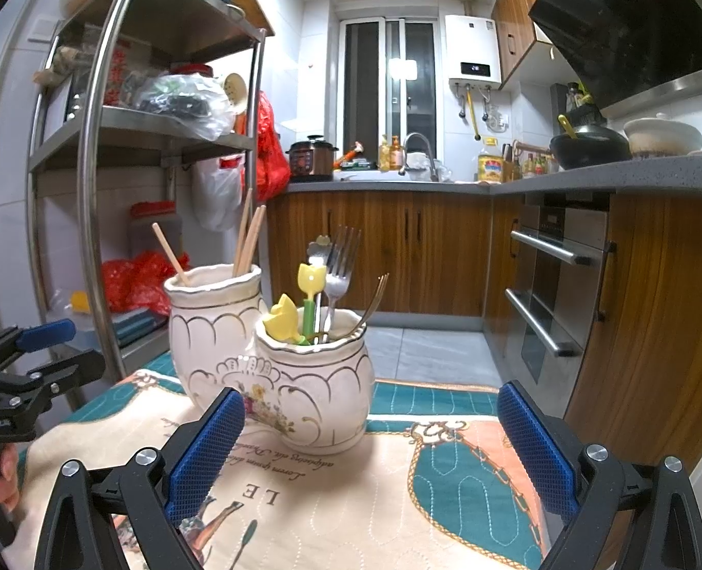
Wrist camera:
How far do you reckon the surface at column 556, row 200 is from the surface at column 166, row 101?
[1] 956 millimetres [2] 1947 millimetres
[1] 956 millimetres
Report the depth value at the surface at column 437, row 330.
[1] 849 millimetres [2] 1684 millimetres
[2] 1684 millimetres
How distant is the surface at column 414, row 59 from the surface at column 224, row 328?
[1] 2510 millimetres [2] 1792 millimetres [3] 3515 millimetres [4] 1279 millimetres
[1] 2510 millimetres
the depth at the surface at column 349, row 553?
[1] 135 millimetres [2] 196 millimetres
[1] 135 millimetres
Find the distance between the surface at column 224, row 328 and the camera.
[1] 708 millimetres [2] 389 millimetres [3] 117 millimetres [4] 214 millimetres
[4] 214 millimetres
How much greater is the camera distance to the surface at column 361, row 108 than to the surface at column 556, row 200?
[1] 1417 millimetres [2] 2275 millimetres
[1] 1417 millimetres
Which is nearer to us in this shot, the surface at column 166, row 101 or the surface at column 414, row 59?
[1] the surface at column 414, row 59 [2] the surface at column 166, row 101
[2] the surface at column 166, row 101
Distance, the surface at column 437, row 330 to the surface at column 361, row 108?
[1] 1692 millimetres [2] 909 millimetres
[1] 1692 millimetres
